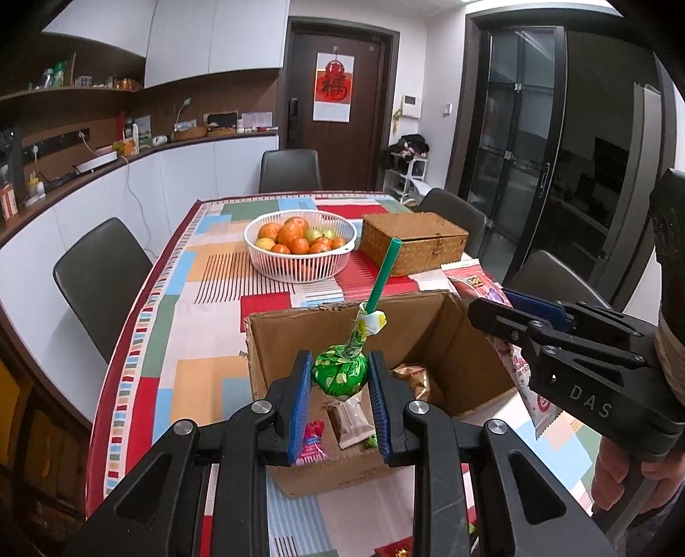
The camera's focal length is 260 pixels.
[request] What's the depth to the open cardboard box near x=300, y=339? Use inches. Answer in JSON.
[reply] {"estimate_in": 10.6}
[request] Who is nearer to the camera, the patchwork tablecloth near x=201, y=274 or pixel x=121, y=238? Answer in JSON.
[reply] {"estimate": "patchwork tablecloth near x=201, y=274"}
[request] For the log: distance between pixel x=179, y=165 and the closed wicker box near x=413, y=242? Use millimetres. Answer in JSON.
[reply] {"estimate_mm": 1784}
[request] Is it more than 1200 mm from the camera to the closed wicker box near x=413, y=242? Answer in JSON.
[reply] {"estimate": false}
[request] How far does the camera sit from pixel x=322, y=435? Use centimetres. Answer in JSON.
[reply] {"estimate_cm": 27.6}
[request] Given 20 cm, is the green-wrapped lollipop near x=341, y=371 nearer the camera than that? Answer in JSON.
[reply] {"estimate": true}
